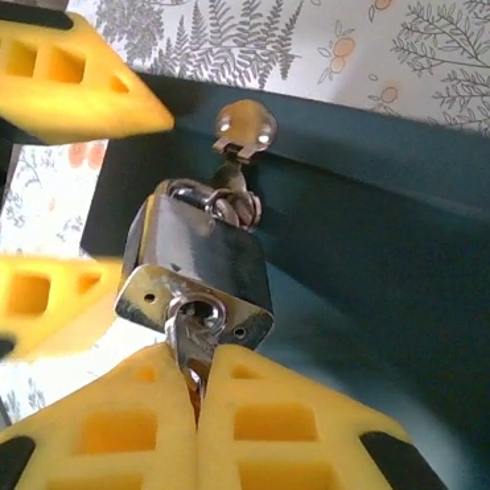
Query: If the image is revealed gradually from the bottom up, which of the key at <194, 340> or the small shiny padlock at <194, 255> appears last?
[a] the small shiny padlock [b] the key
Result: a
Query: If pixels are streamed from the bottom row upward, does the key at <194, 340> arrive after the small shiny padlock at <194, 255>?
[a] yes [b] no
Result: b
